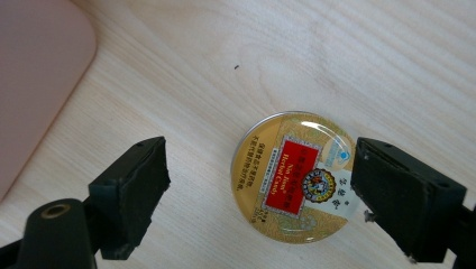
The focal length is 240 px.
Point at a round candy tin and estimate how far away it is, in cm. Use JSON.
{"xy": [296, 198], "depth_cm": 12.9}
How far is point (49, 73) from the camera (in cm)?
15.2
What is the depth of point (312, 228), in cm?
12.9
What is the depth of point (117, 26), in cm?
15.1
